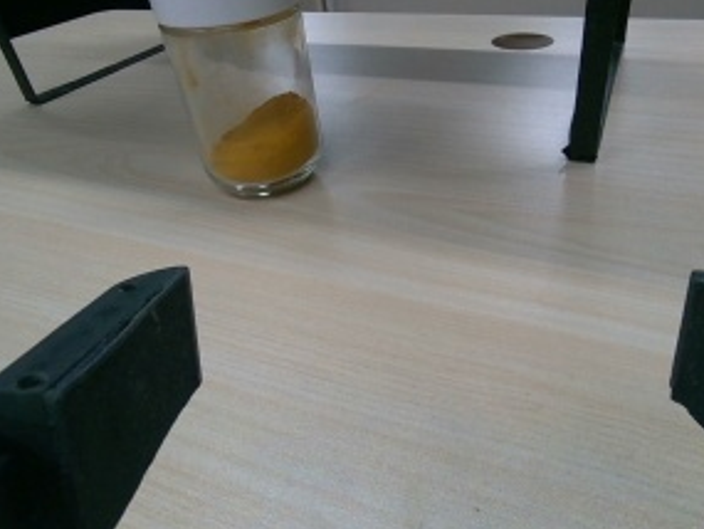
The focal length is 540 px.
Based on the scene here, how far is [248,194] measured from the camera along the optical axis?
28.2cm

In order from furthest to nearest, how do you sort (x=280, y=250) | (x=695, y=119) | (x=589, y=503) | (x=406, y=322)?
(x=695, y=119)
(x=280, y=250)
(x=406, y=322)
(x=589, y=503)

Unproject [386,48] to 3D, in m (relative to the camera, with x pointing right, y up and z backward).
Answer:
(0.031, 0.195, -0.479)

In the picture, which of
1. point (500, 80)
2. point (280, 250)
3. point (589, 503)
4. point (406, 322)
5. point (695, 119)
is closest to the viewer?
point (589, 503)

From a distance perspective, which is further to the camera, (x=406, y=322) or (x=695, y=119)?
(x=695, y=119)

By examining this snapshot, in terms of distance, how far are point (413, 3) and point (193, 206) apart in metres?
1.533

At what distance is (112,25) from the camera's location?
646 millimetres

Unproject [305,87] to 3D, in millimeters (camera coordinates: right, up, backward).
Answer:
(-24, 90, -272)

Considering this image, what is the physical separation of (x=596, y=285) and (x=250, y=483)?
144 millimetres

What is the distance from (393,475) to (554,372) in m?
0.064

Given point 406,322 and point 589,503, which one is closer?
point 589,503

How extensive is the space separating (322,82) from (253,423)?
1.019ft

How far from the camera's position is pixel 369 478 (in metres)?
0.153

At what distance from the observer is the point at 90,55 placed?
54.5 centimetres

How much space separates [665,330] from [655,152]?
0.468ft

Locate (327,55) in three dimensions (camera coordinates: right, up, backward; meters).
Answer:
(-0.022, 0.186, -0.477)

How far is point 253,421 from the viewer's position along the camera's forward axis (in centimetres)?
17.3

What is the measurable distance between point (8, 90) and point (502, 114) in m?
0.426

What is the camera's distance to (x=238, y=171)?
278 mm

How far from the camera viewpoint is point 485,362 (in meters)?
0.181

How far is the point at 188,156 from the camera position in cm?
33.2

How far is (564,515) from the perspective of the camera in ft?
0.455

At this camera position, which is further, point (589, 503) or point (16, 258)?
point (16, 258)
